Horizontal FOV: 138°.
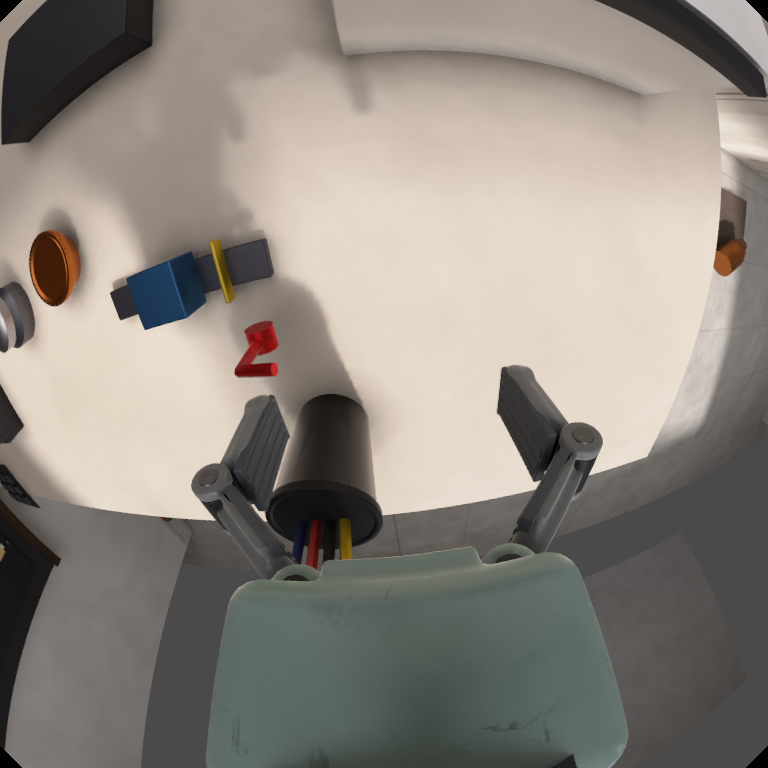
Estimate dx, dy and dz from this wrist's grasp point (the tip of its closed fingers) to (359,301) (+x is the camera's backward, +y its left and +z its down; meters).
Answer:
(-0.157, 0.026, -0.086)

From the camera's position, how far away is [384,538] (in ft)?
6.873

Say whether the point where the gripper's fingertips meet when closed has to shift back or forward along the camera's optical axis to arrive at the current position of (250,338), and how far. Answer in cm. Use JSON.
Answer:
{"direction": "forward", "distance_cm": 10.5}

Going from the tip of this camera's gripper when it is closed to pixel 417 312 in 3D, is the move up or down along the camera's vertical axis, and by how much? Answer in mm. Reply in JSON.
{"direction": "up", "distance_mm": 78}

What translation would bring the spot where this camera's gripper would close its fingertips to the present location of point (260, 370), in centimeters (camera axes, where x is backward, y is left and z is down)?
(-6.5, 8.5, -1.7)

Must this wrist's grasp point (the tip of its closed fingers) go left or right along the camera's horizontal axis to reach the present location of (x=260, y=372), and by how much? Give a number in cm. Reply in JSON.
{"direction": "left", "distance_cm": 8.5}

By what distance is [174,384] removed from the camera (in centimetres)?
33.2

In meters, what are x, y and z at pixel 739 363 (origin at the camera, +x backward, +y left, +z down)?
(-1.428, -2.942, -0.170)

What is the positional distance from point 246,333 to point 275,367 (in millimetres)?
62

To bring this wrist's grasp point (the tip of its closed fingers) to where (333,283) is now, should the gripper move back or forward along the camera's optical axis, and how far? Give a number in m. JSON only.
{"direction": "forward", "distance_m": 0.146}

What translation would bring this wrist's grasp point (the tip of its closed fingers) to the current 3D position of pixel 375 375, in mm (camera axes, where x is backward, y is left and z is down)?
(-204, 12, -17)

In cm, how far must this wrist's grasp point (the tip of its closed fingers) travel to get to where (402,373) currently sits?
20.6

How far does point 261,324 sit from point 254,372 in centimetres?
6.9

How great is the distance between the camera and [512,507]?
6.525 ft

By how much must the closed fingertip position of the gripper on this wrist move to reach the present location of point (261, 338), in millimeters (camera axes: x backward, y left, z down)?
(-106, 101, -45)

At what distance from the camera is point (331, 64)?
0.167 metres

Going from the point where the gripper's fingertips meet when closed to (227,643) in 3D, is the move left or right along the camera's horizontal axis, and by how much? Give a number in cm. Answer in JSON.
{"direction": "left", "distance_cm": 3.1}

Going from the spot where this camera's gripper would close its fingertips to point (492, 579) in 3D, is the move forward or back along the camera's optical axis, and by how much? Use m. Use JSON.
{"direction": "back", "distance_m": 0.090}

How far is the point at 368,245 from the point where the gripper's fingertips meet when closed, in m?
0.184
